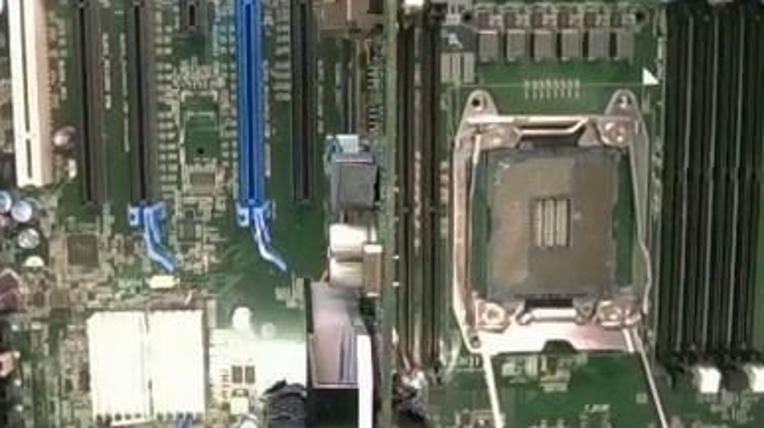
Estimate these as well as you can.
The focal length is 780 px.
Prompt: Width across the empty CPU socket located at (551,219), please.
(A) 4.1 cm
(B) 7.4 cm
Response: (B) 7.4 cm

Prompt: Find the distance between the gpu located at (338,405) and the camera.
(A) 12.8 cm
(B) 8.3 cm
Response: (A) 12.8 cm

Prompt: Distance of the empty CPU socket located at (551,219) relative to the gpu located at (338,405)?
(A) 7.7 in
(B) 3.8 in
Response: (A) 7.7 in

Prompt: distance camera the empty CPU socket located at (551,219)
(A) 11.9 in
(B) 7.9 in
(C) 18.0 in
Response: (A) 11.9 in

